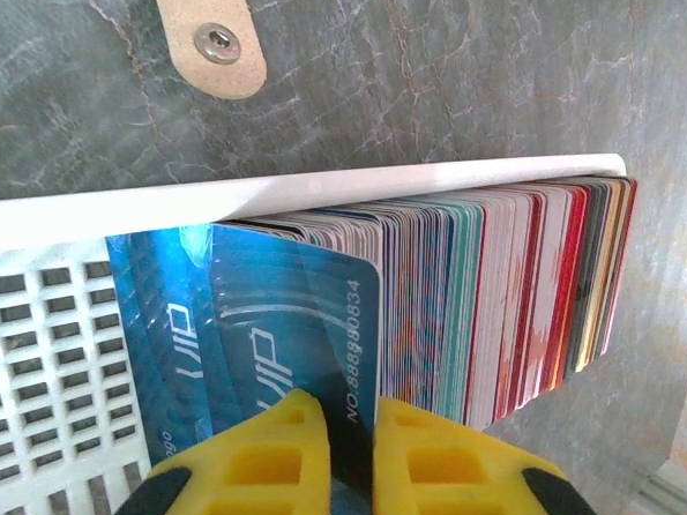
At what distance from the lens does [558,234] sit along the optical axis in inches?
6.04

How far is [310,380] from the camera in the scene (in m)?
0.086

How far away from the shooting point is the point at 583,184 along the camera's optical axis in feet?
0.524

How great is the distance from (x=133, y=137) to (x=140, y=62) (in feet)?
0.061

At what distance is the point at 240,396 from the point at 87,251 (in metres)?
0.055

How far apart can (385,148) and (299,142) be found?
36 mm

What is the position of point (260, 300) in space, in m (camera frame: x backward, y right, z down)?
(-0.090, -0.016, 0.009)

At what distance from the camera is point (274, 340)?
0.298 feet

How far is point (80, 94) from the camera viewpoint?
108 millimetres

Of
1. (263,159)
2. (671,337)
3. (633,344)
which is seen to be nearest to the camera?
(263,159)

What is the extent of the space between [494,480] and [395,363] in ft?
0.200

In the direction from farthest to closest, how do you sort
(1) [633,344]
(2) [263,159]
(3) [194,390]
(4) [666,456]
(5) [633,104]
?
(4) [666,456], (1) [633,344], (5) [633,104], (2) [263,159], (3) [194,390]

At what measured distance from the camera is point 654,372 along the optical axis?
1.475ft

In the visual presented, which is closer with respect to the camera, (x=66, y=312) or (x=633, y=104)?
(x=66, y=312)

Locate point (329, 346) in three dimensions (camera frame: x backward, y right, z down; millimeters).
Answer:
(-81, -2, 16)

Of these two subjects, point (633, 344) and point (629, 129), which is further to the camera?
point (633, 344)

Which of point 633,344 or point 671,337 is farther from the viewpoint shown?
point 671,337

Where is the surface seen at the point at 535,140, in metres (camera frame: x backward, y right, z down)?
(-0.217, 0.094, -0.058)

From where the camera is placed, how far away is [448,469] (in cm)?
7.3

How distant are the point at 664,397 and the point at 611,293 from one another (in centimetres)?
41.9

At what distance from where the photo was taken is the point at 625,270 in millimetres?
330

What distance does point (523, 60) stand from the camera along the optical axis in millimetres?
196

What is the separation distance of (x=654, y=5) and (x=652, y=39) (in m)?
0.019
